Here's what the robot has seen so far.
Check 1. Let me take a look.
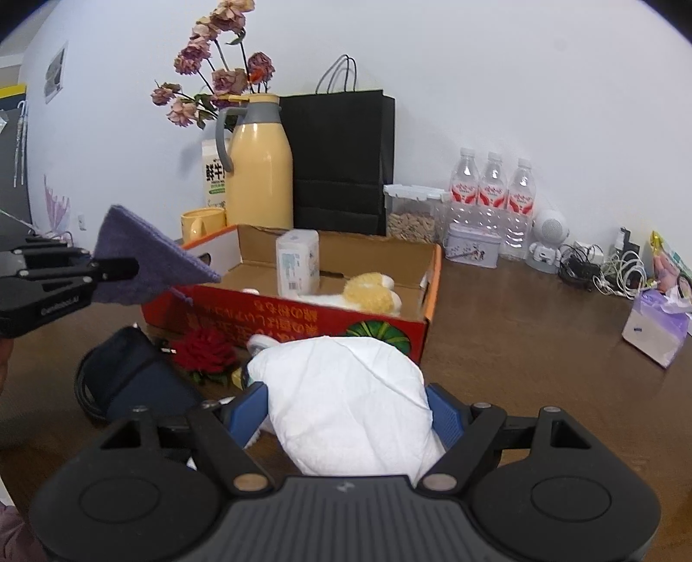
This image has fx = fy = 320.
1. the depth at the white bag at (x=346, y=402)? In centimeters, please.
12.8
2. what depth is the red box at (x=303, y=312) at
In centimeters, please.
26.5
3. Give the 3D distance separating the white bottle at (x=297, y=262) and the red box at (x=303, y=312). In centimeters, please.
13.0
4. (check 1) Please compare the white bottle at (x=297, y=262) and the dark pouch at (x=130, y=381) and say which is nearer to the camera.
dark pouch
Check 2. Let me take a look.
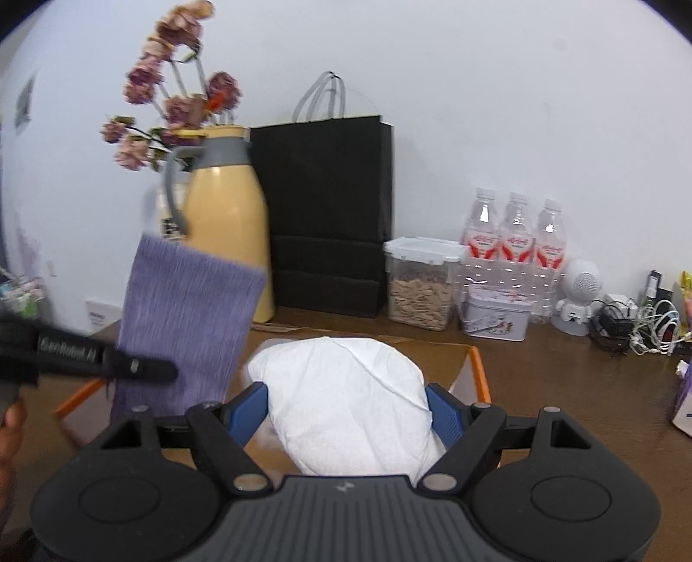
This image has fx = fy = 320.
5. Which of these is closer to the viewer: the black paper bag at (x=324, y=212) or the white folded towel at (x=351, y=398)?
white folded towel
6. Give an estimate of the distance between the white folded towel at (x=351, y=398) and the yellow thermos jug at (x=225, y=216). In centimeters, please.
38.0
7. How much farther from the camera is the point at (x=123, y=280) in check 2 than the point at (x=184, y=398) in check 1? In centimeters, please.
70.7
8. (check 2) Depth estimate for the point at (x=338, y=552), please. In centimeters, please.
3.9
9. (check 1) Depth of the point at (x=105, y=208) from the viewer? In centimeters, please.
112.9
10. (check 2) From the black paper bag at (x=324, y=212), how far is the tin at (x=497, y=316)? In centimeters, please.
32.3
